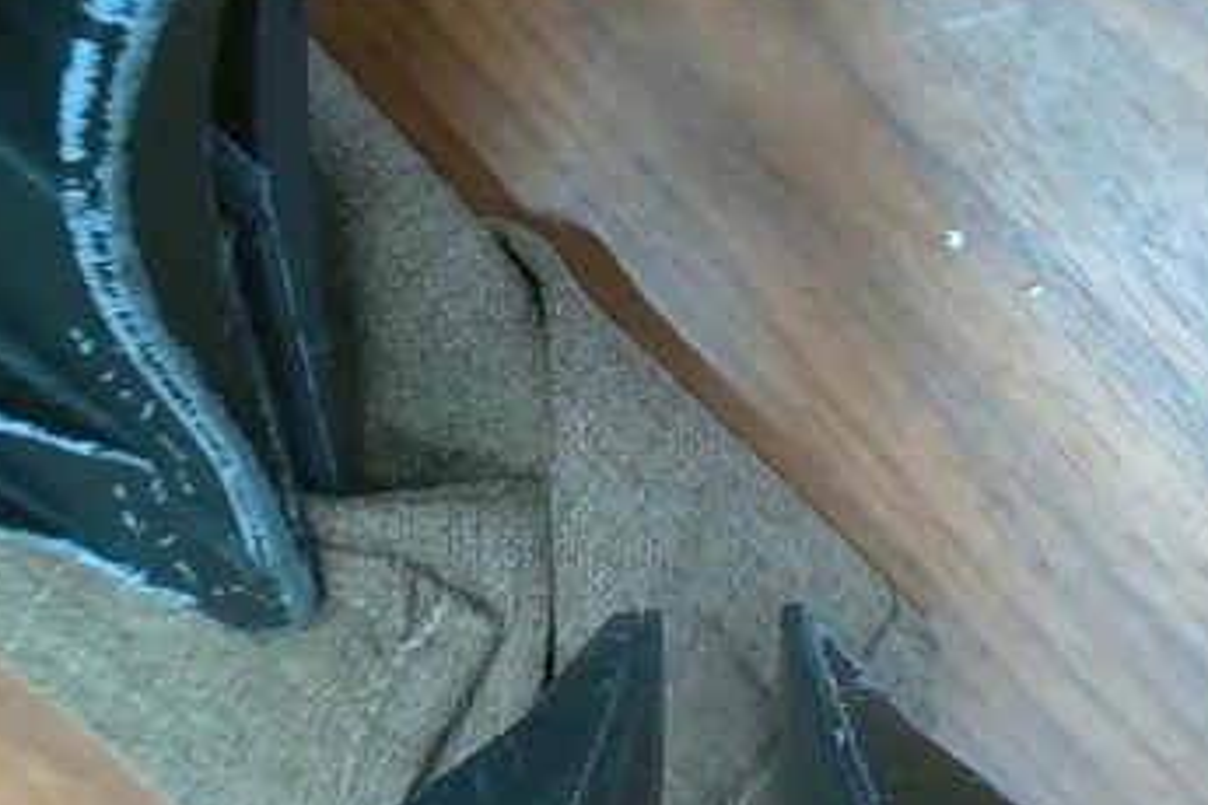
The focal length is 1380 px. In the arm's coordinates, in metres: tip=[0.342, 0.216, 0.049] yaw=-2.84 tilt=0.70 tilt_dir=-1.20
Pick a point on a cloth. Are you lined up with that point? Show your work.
Cloth: pixel (554, 491)
Going straight down, the gripper lands at: (728, 588)
Offset right in the picture: about -0.021 m
Offset up in the picture: about 0.013 m
Picture right, in the arm's axes = (cos(yaw), sin(yaw)) = (cos(-2.84), sin(-2.84)) = (-0.955, -0.297)
Picture up, in the arm's axes = (-sin(yaw), cos(yaw)) = (0.297, -0.955)
Move = offset right * picture right + offset up * picture up = -0.021 * (-0.955, -0.297) + 0.013 * (0.297, -0.955) = (0.024, -0.006) m
New position = tip + move = (0.342, 0.216) + (0.024, -0.006) = (0.366, 0.210) m
Distance to move = sqrt(0.024^2 + (-0.006)^2) = 0.025 m
Lined up (within 0.02 m)? 0.025 >= 0.02, so no
